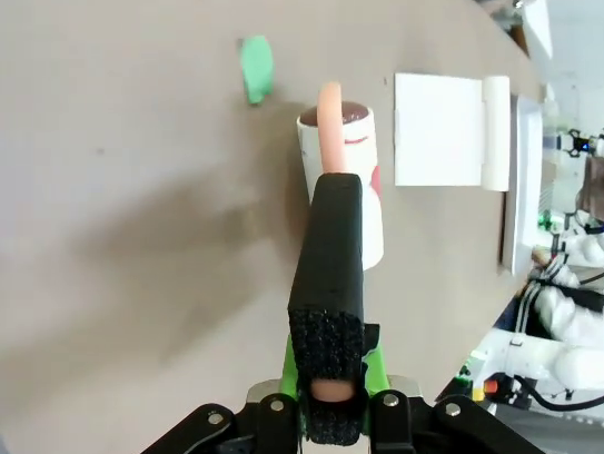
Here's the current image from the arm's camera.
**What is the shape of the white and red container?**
The container is roughly cylindrical.

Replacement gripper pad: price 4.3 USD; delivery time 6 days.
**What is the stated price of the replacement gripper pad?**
4.3 USD

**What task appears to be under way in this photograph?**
The gripper appears to be placing an object into, or removing it from, a cup-like container.

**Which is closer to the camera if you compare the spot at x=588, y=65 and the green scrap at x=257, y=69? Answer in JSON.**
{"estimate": "green scrap at x=257, y=69"}

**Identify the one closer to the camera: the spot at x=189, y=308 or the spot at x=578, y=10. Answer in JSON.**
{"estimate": "spot at x=189, y=308"}

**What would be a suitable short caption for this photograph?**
Robot gripper working above a tabletop

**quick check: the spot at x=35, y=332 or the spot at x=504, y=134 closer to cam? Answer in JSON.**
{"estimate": "spot at x=35, y=332"}

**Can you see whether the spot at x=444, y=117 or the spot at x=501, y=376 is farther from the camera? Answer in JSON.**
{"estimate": "spot at x=501, y=376"}

